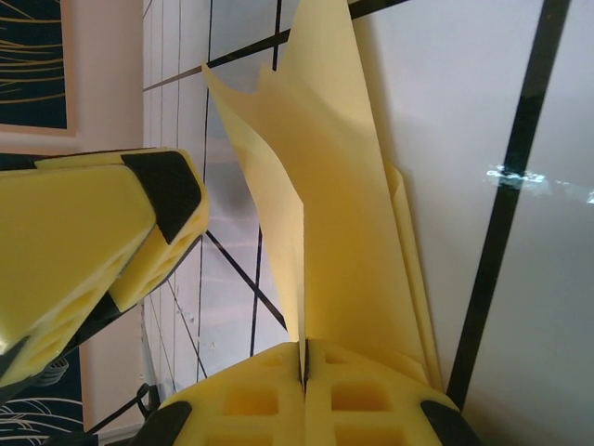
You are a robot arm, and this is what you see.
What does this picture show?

A yellow gripper is pinching a folded sheet of yellow paper above a shiny white surface with dark lines, with another yellow and black gripper-like part at the left and dark framed pictures on the wall behind.

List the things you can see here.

yellow paper, yellow and black gripper parts, white surface with dark lines, wall, dark pictures with line designs

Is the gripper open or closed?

The gripper at the bottom edge looks closed, with its jaws pressed together.

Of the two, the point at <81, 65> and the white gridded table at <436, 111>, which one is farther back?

point at <81, 65>

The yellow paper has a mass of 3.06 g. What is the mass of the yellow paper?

The yellow paper has a mass of 3.06 g.

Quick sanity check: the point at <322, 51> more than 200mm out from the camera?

no

